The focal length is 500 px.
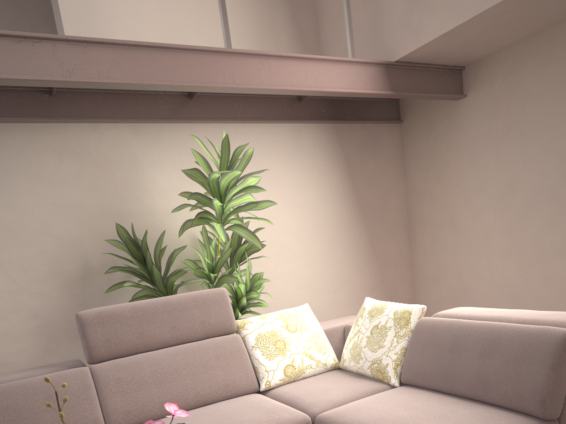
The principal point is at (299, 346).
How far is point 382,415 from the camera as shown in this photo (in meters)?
2.06

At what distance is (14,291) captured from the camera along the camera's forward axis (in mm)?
3023

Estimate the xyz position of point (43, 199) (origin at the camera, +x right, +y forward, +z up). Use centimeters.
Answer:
(-156, 305, 89)

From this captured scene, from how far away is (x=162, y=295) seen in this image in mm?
3104

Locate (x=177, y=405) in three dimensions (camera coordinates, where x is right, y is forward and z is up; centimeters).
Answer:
(-24, 98, -12)

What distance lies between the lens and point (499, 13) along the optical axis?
280 centimetres

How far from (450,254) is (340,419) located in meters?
2.57

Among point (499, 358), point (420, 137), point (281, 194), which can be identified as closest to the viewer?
point (499, 358)

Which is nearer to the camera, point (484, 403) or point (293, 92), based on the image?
point (484, 403)

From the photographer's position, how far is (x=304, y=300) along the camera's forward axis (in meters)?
4.06

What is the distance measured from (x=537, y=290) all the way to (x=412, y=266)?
1273 millimetres

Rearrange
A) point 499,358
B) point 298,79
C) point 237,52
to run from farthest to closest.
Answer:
point 298,79
point 237,52
point 499,358

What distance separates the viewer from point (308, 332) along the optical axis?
2.85 metres

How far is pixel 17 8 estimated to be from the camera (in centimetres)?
438

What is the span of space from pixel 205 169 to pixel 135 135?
0.74 meters

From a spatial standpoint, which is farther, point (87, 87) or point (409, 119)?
point (409, 119)

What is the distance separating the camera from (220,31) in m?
3.58

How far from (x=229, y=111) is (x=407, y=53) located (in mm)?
1260

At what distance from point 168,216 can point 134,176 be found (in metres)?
0.32

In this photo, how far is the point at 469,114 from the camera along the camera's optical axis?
12.3 ft

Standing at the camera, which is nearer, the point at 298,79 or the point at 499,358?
the point at 499,358

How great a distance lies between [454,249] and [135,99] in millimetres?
2632

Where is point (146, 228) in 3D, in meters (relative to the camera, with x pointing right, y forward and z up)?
(-1.04, 3.37, 0.79)
